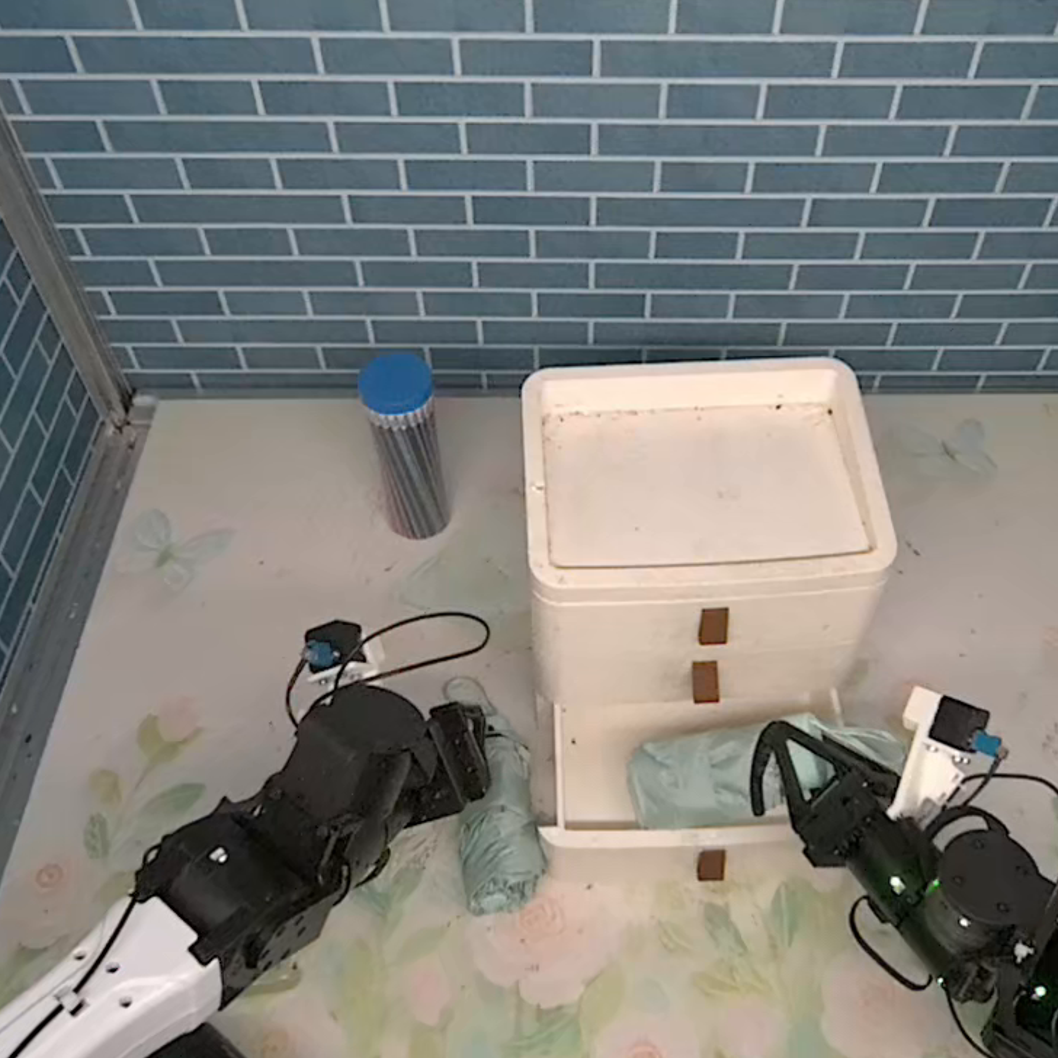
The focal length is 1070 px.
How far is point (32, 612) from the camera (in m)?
1.097
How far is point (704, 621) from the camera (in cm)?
80.7
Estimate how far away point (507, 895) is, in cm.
83.6
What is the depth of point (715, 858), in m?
0.838
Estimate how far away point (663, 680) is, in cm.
88.2
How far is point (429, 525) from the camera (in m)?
1.095
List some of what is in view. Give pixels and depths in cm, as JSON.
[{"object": "blue lid pencil tube", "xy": [396, 390], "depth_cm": 96.1}]
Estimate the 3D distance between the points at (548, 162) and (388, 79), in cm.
16.6
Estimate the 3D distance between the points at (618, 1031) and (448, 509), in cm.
54.0
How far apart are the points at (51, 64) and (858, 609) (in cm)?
84.3
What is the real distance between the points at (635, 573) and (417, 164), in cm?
50.6
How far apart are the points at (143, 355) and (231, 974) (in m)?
0.872
